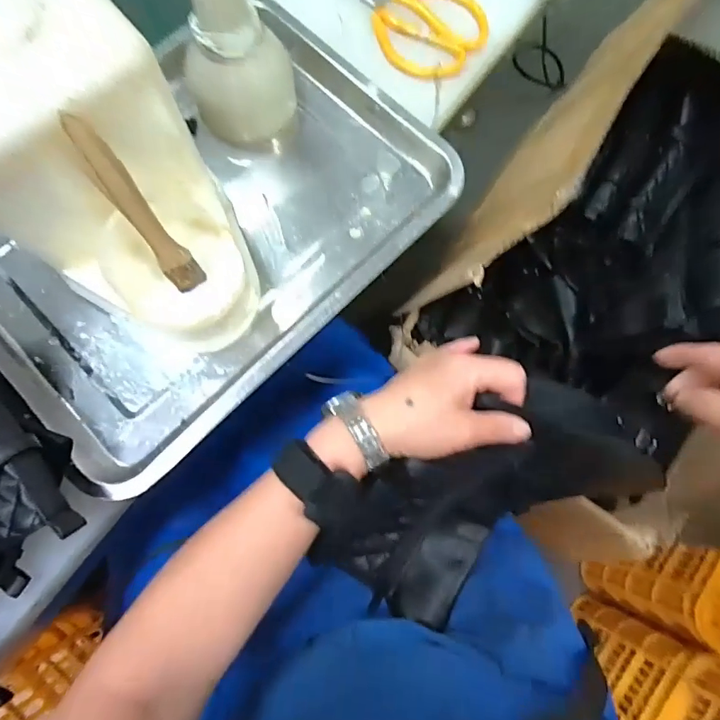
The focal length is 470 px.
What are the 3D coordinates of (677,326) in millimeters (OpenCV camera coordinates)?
(352, -37, 518)

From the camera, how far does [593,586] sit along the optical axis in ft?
3.302

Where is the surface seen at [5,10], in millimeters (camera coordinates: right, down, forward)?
(-180, -177, 237)

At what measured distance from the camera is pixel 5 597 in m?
0.324

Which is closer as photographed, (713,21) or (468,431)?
(468,431)

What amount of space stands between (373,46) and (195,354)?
1.096 ft

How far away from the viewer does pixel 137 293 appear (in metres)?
0.317

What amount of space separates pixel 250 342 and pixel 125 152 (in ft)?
0.534

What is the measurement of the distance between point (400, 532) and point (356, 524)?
0.069 metres

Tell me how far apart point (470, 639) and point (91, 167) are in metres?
0.389

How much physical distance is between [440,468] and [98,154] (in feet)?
0.977

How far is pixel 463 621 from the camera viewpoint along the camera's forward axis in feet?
1.197

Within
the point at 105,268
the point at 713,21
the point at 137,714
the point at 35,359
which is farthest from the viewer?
the point at 713,21

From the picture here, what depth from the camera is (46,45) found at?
23.4 centimetres

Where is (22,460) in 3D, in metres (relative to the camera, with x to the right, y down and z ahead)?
(-0.204, 0.061, 0.283)

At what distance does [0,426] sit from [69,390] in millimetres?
86

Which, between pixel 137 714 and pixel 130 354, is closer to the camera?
pixel 137 714

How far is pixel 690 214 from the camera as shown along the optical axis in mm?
566

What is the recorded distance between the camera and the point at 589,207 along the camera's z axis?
21.32 inches

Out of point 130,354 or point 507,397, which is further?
point 130,354

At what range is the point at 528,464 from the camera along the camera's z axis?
1.068ft

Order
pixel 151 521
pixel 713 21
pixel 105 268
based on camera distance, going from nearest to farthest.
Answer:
pixel 105 268 < pixel 151 521 < pixel 713 21

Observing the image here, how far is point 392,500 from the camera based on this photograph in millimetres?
356
